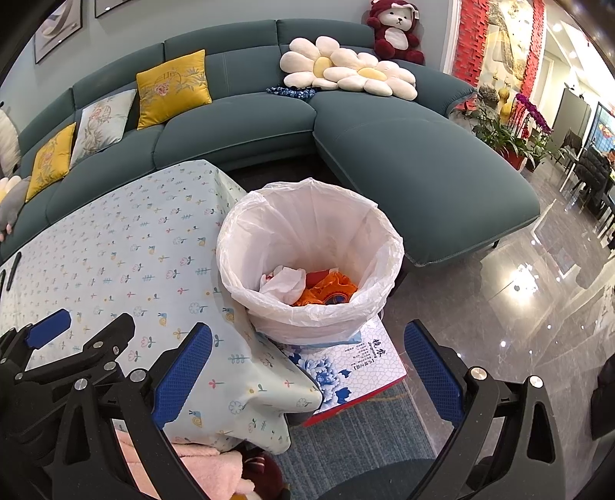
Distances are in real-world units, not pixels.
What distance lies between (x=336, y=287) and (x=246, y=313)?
0.184 metres

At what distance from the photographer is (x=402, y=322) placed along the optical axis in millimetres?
728

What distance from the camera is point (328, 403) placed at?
0.407 m

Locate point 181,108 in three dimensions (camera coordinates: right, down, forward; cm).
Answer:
(-64.0, -75.8, 89.8)

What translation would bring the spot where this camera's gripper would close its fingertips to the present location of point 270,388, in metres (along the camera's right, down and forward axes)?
(-0.045, 0.110, 0.111)

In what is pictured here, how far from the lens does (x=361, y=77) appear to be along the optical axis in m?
0.991

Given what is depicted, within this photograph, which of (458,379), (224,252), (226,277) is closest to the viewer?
(458,379)

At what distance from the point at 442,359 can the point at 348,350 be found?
1.415 feet

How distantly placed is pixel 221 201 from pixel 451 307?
2.690ft

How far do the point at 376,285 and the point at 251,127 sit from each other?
2.767 feet

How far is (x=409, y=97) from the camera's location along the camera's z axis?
0.970 meters

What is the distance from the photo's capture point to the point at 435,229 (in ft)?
1.570

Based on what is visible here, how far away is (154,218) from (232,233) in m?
0.201

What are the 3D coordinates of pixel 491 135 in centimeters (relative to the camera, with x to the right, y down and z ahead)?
(121.6, -82.7, 108.2)

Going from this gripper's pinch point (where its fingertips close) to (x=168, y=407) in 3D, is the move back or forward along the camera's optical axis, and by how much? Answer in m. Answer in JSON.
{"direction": "back", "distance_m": 0.070}

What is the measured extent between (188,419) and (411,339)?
244mm

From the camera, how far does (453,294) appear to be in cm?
79.2

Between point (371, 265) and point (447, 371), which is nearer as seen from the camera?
point (447, 371)

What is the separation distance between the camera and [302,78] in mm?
1050

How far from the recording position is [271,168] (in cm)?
121.3

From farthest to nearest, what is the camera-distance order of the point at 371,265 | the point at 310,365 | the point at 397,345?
the point at 397,345, the point at 310,365, the point at 371,265

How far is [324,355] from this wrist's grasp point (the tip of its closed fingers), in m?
0.379

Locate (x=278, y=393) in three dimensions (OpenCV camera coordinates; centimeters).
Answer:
(-3.5, 15.6, 24.6)

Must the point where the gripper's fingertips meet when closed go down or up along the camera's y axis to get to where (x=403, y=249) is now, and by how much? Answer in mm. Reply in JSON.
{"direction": "up", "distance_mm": 49}

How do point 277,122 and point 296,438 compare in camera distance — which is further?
point 277,122

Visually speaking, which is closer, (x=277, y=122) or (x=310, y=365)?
(x=310, y=365)

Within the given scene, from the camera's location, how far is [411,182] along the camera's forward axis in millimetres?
526
